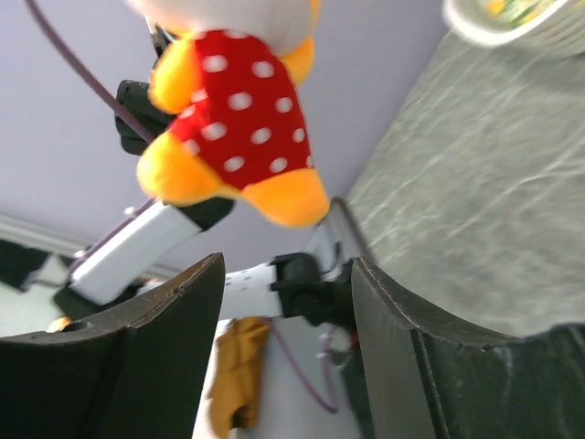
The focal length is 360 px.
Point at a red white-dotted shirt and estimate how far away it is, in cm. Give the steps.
Location: (242, 123)
Opposite edges: (208, 32), (255, 182)
Apparent size = sqrt((255 - 208)**2 + (182 - 32)**2) = 157 px
Actual size ~ 7.2 cm
Depth = focal length * actual size / apparent size = 360 * 7.2 / 157 = 16.5 cm
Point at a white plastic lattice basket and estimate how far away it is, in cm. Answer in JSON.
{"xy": [555, 34], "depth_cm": 32.5}
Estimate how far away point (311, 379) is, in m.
0.623
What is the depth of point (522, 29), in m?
0.322
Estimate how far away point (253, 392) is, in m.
0.767
